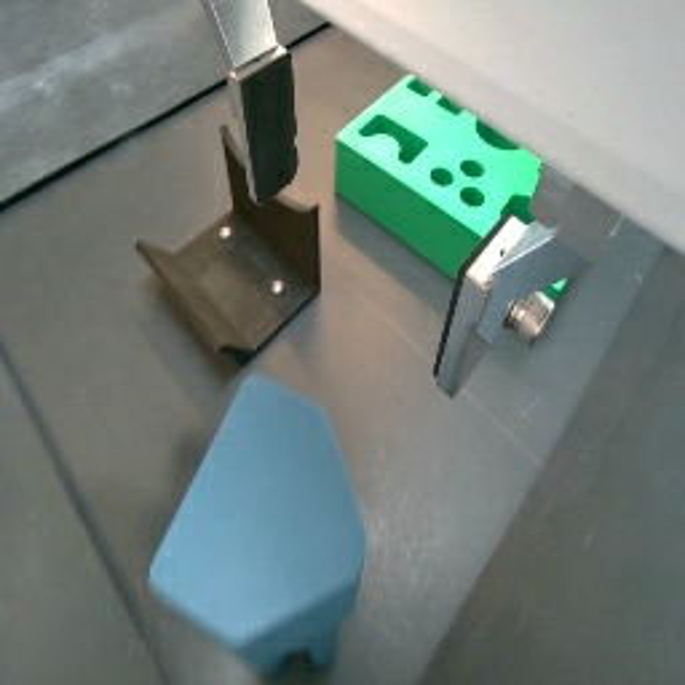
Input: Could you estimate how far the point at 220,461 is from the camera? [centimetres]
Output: Approximately 14.1 cm.
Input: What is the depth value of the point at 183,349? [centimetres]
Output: Approximately 34.7 cm.
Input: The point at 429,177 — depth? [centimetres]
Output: Approximately 37.7 cm.
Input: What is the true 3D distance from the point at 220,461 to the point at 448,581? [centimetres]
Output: Approximately 18.7 cm.
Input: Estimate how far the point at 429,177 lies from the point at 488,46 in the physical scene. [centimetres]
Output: Approximately 32.0 cm.
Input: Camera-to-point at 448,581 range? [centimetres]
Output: Approximately 26.6 cm.
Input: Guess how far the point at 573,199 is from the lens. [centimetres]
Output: Approximately 8.6 cm.
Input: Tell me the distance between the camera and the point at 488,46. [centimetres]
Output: Approximately 7.1 cm.
